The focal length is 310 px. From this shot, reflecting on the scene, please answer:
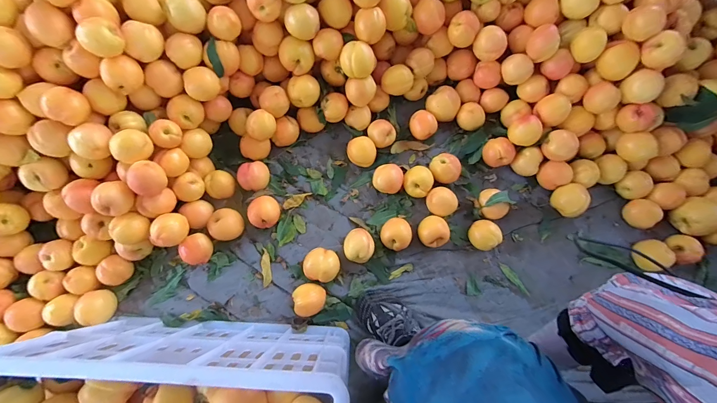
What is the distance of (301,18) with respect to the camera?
1.916 ft

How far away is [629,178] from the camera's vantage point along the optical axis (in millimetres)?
677

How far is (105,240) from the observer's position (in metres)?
0.619

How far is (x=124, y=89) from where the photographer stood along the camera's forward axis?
556 millimetres

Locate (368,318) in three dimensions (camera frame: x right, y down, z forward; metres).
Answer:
(0.019, 0.232, 0.623)

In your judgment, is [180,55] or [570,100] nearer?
[180,55]

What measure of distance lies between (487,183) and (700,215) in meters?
0.423

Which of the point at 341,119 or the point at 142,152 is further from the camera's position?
the point at 341,119

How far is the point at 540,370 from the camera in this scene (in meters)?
0.200

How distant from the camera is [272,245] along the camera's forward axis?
26.58 inches

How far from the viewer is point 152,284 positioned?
0.660m

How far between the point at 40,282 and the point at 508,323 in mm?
936

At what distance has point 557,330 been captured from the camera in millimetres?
416

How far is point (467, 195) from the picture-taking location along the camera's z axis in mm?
708

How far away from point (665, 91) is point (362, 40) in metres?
0.624

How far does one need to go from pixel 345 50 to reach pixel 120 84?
0.411m

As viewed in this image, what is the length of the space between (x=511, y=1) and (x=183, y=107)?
2.289 ft

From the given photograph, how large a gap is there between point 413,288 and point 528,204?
319mm

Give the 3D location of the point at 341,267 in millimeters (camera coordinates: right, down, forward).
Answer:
(-36, 142, 673)

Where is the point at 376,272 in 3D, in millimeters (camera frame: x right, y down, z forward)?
(38, 152, 670)
